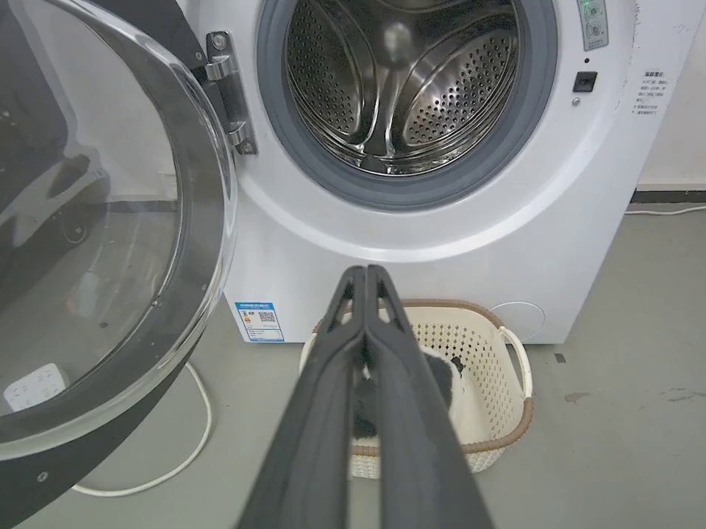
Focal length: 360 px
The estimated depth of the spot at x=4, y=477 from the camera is 27 cm.
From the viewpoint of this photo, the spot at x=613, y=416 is 56 cm away.
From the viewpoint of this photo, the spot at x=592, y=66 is 36 cm away.
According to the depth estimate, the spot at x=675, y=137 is 87 cm from the camera.
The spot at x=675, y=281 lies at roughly 76 cm from the camera.
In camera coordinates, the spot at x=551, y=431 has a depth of 55 cm.
